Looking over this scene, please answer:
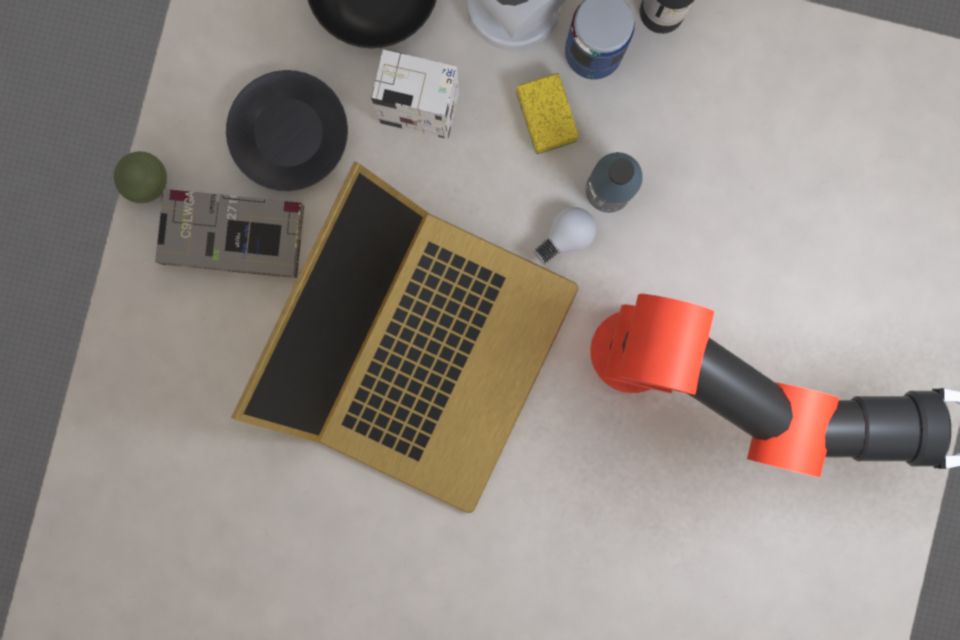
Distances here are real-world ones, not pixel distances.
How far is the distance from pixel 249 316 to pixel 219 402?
11.8 cm

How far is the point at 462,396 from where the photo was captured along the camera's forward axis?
170.8 centimetres

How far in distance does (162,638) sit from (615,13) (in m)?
0.97

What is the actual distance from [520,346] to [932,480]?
563mm

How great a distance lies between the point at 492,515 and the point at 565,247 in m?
0.36

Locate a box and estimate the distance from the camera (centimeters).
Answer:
(230, 233), 169.2 centimeters

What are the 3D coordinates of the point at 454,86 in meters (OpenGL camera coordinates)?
(-0.031, 0.285, -1.614)

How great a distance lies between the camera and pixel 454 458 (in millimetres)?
1704

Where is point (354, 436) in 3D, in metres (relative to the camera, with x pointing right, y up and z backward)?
(-0.162, -0.150, -1.705)

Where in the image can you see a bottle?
(613, 182)

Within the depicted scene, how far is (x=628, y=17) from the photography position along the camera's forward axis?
159.1 centimetres

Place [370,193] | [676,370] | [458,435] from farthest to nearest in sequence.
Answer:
[458,435] > [370,193] > [676,370]

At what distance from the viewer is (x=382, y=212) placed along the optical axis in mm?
1620

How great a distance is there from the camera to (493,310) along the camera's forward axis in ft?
5.62

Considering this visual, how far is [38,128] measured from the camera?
2365mm

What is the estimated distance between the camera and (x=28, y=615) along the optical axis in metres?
1.71

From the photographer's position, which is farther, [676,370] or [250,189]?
[250,189]

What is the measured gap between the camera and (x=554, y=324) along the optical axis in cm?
171.2

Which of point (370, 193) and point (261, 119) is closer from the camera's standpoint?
point (370, 193)
